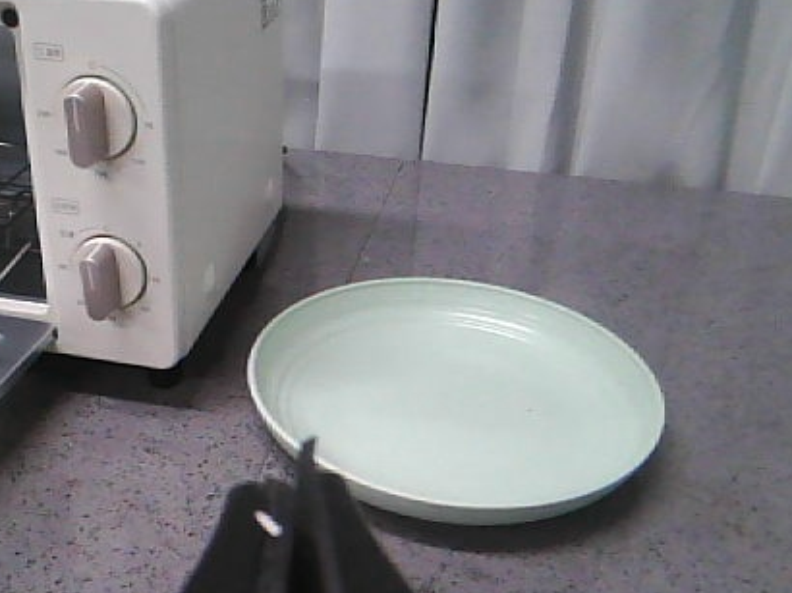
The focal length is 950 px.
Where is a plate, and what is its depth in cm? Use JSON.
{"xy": [464, 402], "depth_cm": 48.2}
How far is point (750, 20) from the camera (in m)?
0.705
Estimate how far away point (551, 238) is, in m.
0.672
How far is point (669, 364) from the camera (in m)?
0.526
